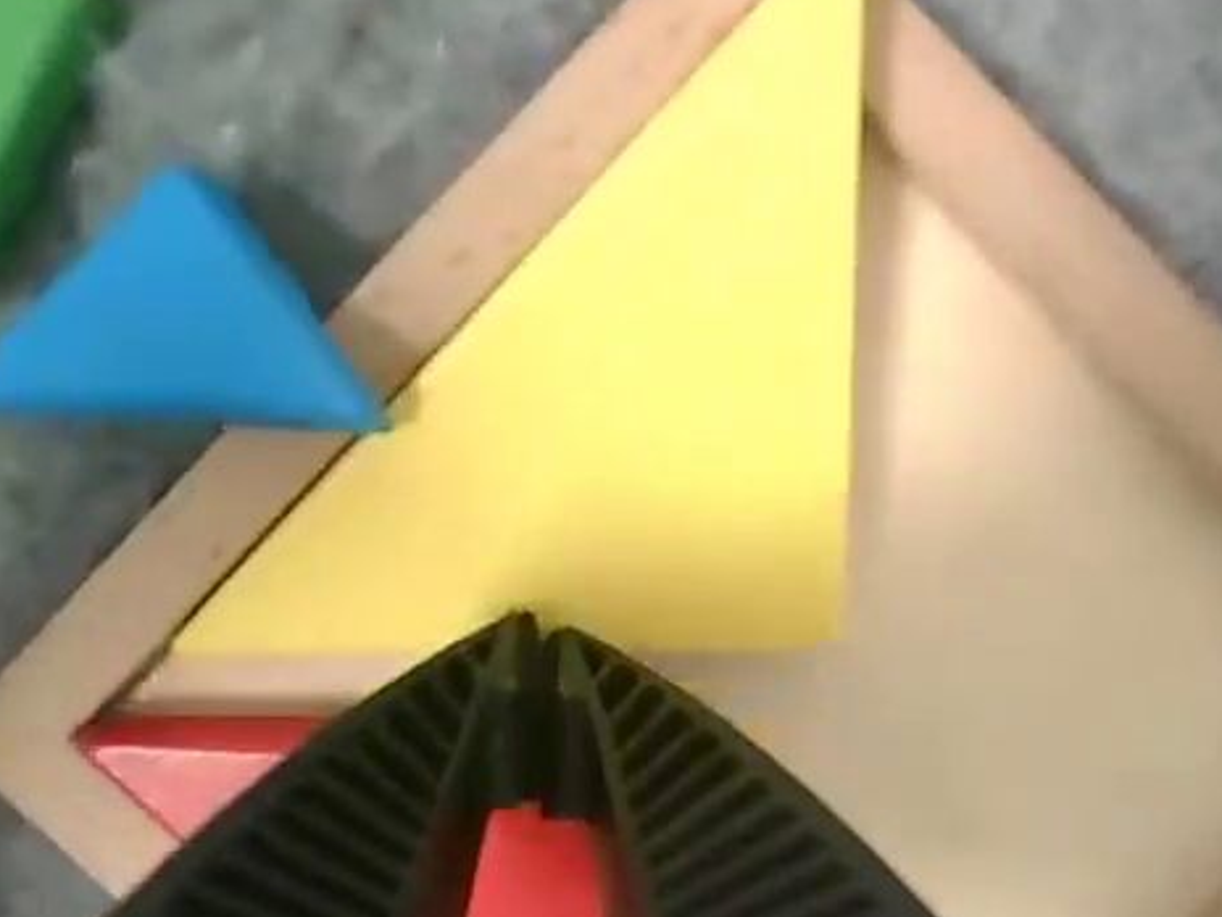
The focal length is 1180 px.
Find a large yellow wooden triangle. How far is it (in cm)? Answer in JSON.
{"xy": [657, 422], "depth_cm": 11.6}
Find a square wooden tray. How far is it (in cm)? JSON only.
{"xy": [1133, 407], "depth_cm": 12.2}
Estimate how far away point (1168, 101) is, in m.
0.120
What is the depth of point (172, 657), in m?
0.125
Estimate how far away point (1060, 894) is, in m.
0.131
